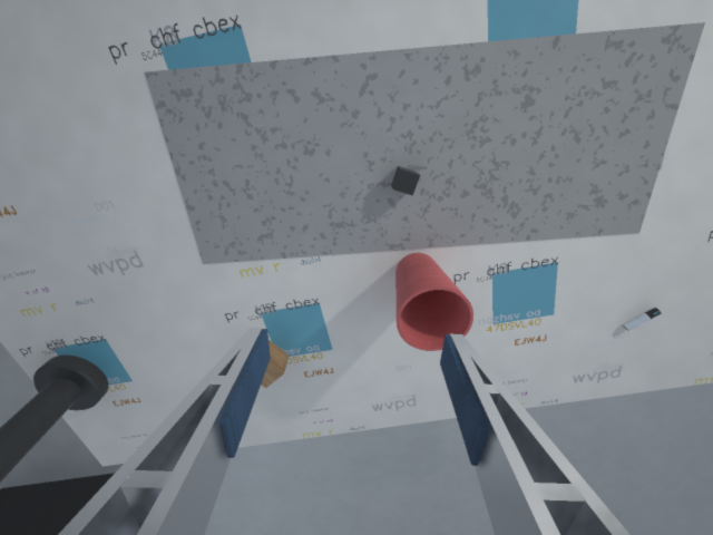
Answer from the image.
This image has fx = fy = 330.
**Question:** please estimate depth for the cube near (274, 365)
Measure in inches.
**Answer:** The cube near (274, 365) sits about 17.1 inches away.

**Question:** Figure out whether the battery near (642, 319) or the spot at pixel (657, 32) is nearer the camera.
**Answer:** The spot at pixel (657, 32) is nearer the lens.

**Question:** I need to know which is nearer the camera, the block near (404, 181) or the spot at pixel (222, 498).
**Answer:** Closer: the block near (404, 181)

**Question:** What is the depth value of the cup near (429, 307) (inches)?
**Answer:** 15.2 inches, roughly.

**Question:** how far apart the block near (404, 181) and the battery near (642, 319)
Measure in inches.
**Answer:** About 14.9 inches apart.

